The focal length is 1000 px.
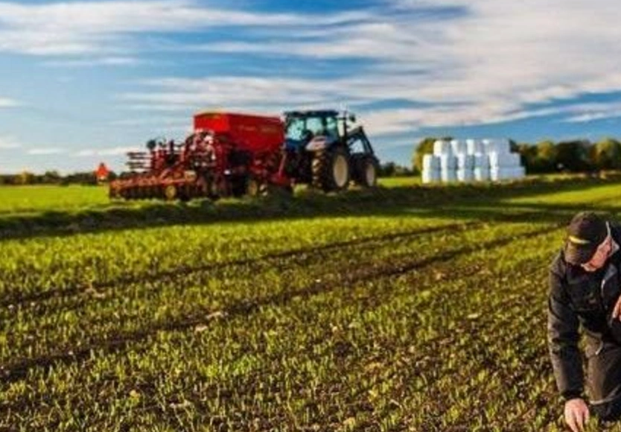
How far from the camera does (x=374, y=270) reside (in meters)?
16.5

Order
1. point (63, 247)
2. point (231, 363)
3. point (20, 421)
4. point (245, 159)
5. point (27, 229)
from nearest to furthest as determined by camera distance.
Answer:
1. point (20, 421)
2. point (231, 363)
3. point (63, 247)
4. point (27, 229)
5. point (245, 159)

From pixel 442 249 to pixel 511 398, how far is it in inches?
469

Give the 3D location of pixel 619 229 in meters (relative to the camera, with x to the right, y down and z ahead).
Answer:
(2.19, 0.09, 7.03)

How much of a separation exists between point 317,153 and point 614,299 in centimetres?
2800

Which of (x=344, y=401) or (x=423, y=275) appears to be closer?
(x=344, y=401)

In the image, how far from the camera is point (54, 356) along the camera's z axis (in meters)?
9.84

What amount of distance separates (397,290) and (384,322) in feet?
9.27

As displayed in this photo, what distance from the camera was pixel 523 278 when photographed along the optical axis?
50.9 ft

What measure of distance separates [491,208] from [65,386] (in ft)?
93.1

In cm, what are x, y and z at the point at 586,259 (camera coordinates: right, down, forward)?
(187, 30, 673)

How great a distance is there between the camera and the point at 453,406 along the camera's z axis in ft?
25.8

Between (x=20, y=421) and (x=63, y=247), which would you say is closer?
(x=20, y=421)

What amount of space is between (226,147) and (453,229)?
406 inches

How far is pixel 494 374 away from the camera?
29.2 ft

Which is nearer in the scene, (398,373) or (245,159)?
(398,373)

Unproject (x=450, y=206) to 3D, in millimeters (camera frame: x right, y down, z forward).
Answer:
(5166, -340, 36746)

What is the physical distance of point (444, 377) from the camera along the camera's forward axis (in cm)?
881

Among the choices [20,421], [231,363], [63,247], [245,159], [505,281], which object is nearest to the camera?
[20,421]

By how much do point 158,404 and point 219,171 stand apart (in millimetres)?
24897

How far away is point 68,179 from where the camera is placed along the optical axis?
182 feet

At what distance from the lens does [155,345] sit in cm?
1018

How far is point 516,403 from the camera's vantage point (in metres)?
7.97
